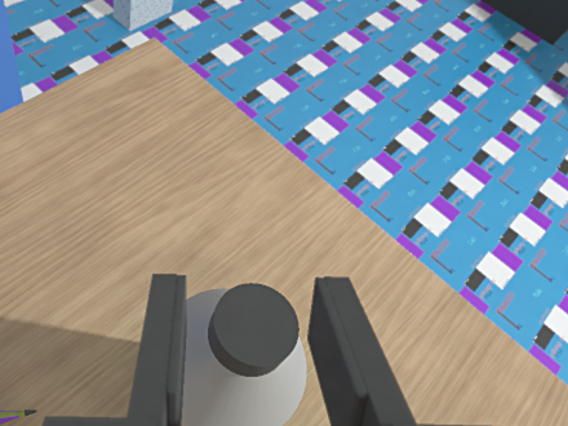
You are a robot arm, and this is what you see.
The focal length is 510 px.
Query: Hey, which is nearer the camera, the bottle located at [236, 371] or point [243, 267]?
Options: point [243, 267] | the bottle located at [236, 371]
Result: the bottle located at [236, 371]
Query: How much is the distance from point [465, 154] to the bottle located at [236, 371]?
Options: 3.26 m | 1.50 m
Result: 1.50 m
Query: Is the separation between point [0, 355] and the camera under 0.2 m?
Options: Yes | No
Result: No
